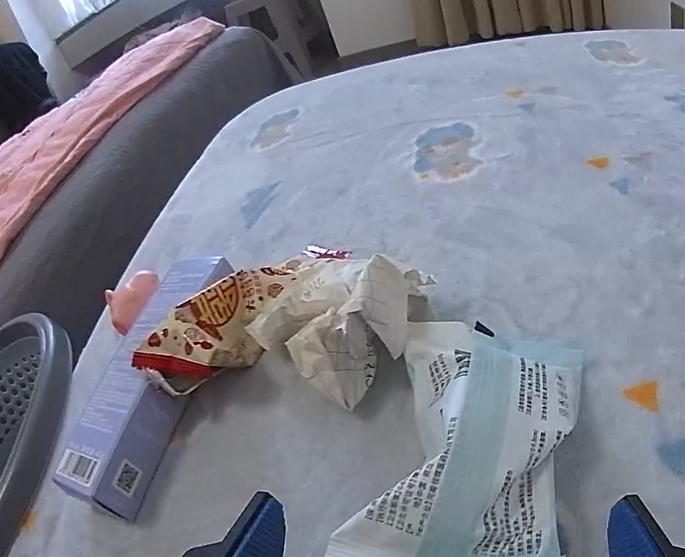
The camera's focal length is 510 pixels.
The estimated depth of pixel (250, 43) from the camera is 1072 millimeters.
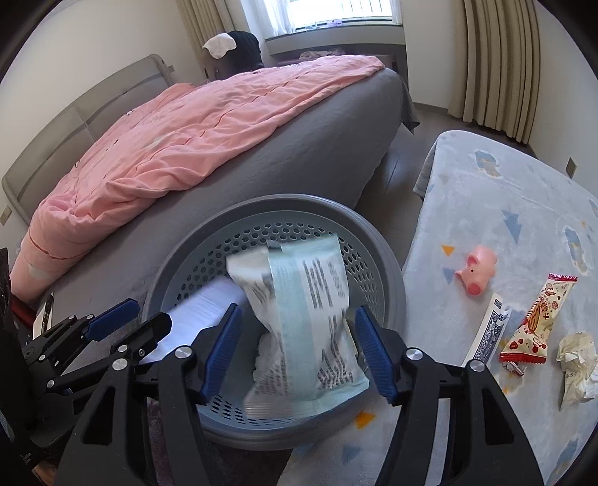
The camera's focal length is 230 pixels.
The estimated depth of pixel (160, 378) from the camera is 57 millimeters.
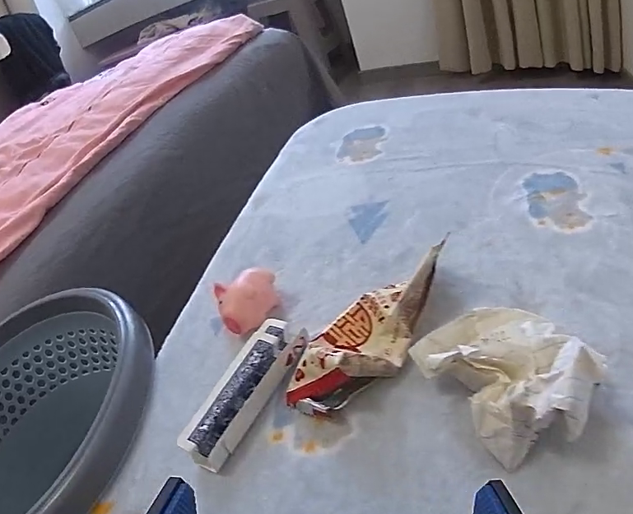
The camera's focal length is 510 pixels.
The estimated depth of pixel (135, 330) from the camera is 330 millimeters.
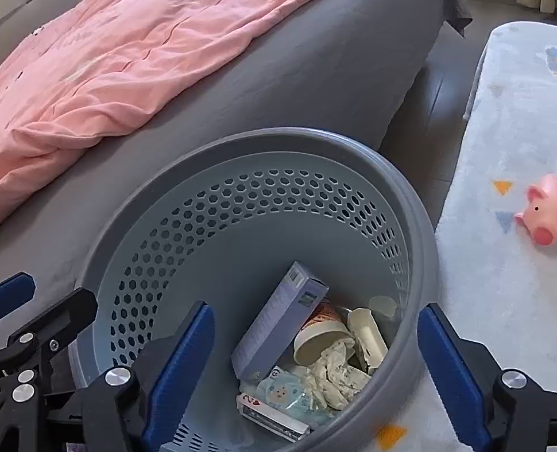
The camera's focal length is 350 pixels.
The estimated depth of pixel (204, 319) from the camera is 110 millimeters.
